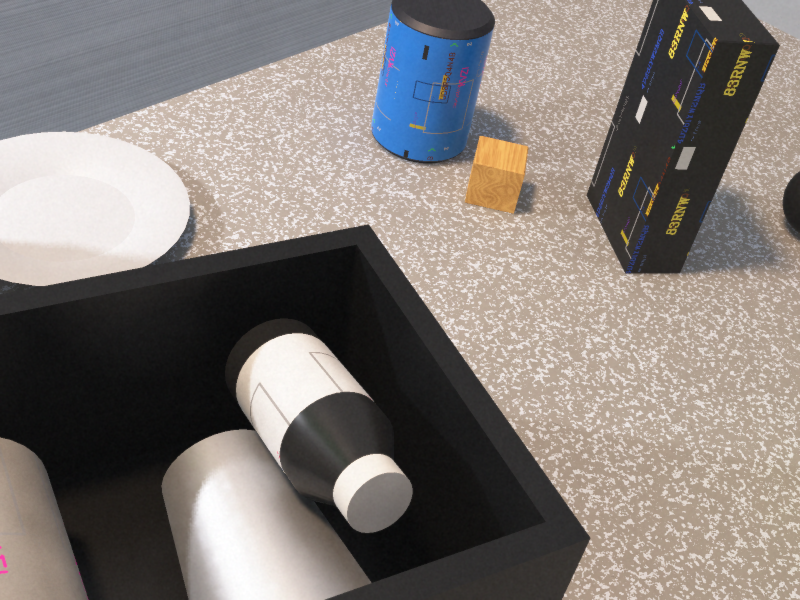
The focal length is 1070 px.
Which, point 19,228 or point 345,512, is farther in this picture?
point 19,228

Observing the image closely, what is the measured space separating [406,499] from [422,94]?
386 mm

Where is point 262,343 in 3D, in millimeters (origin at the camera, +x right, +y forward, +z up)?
(-63, 494, -20)

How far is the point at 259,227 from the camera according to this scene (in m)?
0.711

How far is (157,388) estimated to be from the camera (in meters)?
0.527

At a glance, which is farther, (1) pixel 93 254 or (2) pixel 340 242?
(1) pixel 93 254

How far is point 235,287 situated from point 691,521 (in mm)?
280

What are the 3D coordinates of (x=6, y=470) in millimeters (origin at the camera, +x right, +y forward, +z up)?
(-161, 438, -70)

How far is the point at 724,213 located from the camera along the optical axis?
0.810m

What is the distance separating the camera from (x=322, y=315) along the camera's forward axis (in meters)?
0.547

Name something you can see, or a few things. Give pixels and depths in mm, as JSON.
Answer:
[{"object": "bottle", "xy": [318, 423], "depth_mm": 445}, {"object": "plate", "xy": [84, 207], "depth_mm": 692}]

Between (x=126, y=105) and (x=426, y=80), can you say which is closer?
(x=426, y=80)

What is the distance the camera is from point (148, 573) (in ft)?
1.655

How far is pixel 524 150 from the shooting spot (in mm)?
764

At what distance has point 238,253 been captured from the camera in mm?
505

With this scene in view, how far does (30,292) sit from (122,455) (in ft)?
0.392

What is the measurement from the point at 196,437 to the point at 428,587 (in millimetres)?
217

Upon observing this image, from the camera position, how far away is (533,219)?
0.766m
